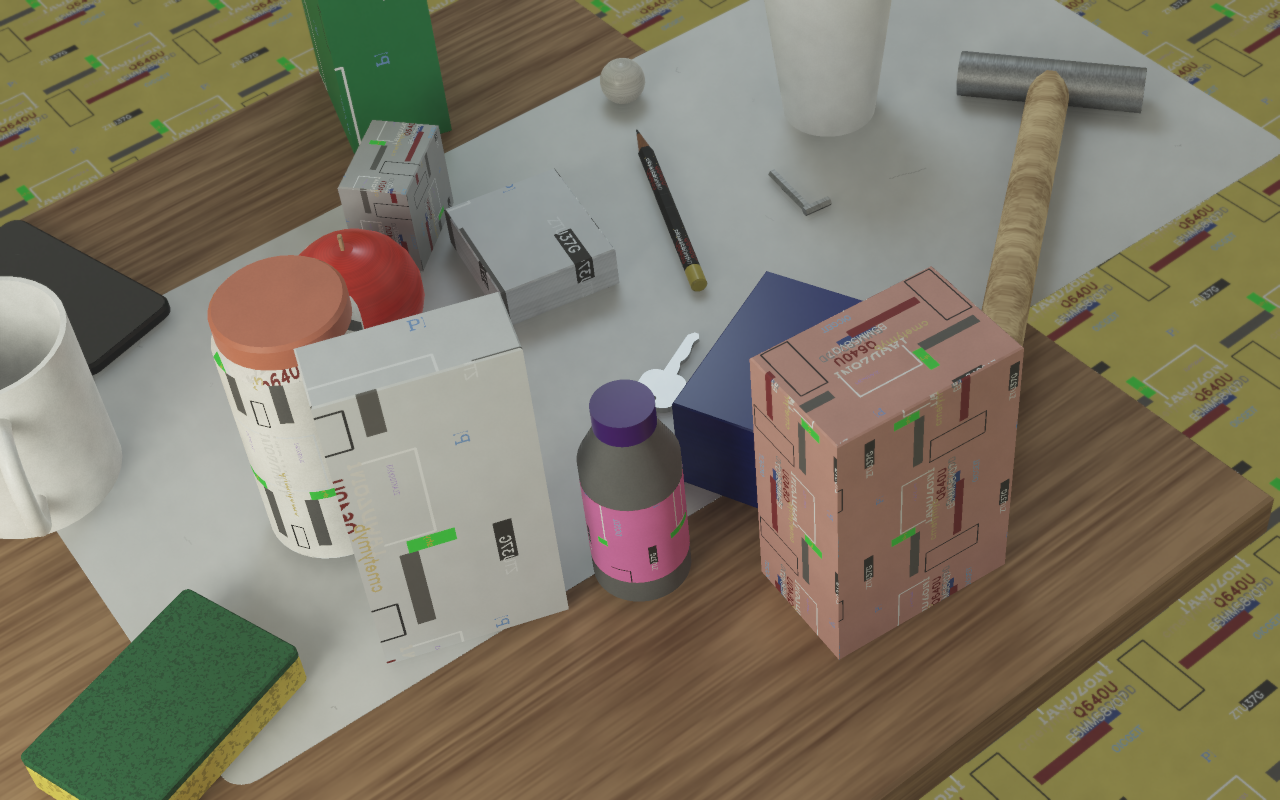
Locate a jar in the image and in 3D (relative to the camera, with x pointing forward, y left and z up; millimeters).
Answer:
[274, 391], at (879, 166, 4)

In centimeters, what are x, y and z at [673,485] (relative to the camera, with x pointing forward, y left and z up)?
(89.4, -1.5, -4.0)

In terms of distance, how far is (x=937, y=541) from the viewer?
88.9 centimetres

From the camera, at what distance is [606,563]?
3.042ft

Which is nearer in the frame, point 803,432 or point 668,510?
point 803,432

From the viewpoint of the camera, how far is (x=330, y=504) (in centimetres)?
93.8

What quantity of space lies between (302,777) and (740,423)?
0.264 metres

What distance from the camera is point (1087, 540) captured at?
0.944 m

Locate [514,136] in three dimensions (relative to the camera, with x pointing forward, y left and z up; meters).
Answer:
(1.195, 0.078, 0.163)

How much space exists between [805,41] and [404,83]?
244mm

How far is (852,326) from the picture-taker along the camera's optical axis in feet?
2.775

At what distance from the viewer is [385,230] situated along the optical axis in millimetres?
1098

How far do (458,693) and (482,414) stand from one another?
0.157 m

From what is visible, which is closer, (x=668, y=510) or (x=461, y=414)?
(x=461, y=414)

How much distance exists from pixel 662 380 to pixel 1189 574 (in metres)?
0.289

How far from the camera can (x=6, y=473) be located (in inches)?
36.43

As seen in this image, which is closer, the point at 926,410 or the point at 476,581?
the point at 926,410

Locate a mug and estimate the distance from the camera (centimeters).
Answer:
(48, 418), 95.7 centimeters

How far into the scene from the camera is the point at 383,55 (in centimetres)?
114.8
